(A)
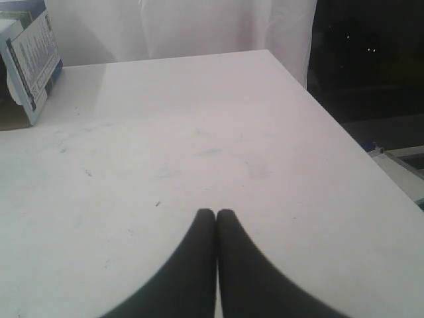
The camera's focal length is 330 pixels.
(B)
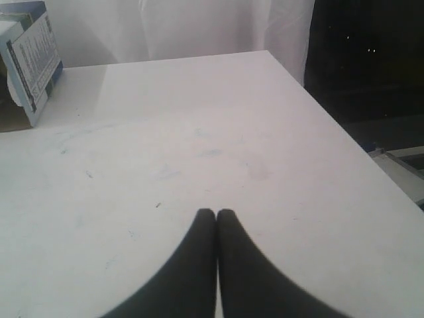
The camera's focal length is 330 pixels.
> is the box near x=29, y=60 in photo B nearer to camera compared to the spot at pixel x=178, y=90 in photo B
yep
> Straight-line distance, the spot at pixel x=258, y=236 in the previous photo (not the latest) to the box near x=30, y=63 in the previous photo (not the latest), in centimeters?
41.7 cm
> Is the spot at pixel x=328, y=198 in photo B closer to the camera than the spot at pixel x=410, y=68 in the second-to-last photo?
yep
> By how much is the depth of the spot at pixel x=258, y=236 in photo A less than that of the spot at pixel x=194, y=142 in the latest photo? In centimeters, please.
12.9 cm
